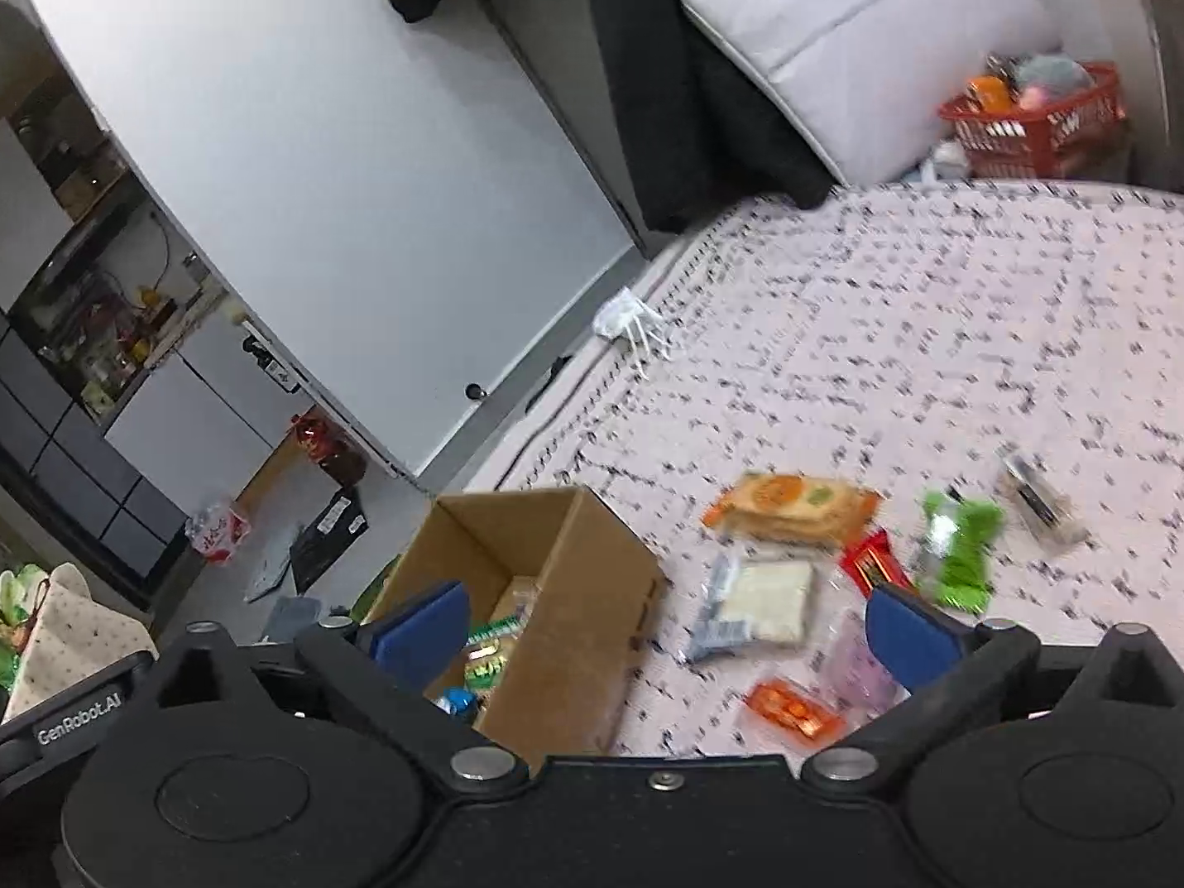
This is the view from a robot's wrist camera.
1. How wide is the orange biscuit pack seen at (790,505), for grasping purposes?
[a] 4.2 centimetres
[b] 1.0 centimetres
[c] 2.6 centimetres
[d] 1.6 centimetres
a
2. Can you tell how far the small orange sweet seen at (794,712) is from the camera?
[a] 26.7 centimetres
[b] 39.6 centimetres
a
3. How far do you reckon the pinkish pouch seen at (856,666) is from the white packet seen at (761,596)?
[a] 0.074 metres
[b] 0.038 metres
a
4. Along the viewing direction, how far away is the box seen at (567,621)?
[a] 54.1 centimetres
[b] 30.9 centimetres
b
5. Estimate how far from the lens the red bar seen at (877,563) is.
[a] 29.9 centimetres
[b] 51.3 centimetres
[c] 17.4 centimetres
a
